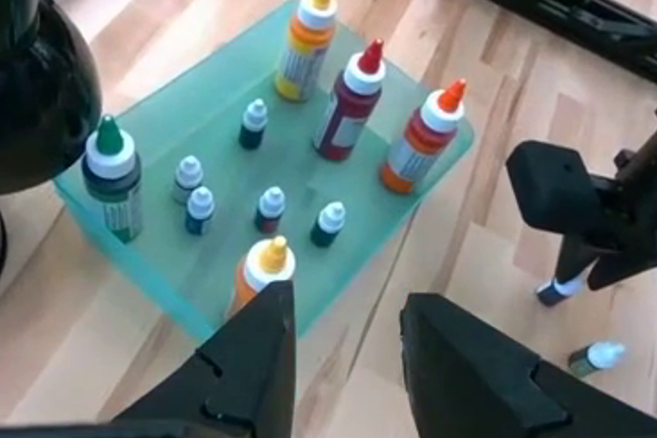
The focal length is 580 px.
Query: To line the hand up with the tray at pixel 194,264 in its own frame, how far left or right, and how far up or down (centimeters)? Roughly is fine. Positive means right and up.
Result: [-9, -12]
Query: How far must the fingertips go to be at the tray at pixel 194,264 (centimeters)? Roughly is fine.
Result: 31
